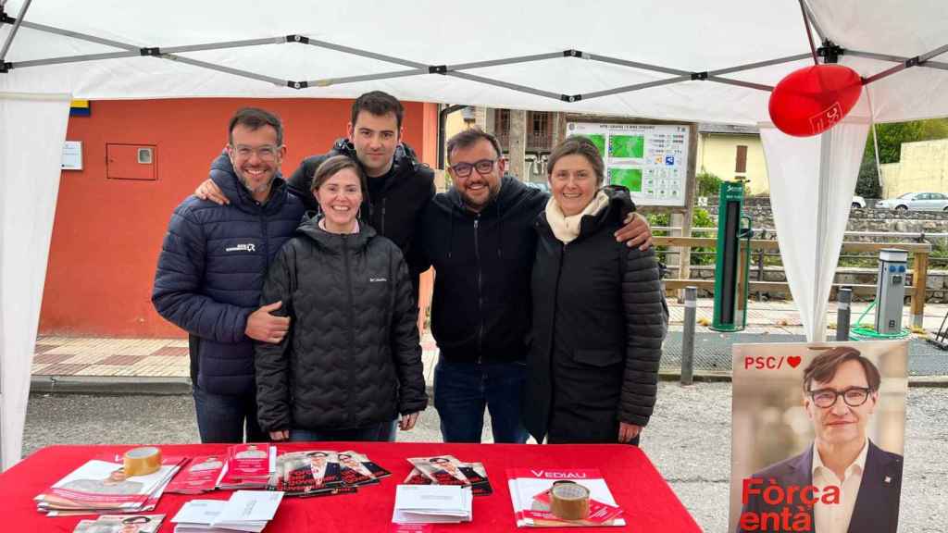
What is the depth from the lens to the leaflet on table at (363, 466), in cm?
220.3
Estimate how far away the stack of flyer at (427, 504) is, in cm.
193.1
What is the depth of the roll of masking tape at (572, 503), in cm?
191.7
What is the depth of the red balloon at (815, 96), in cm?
279.9
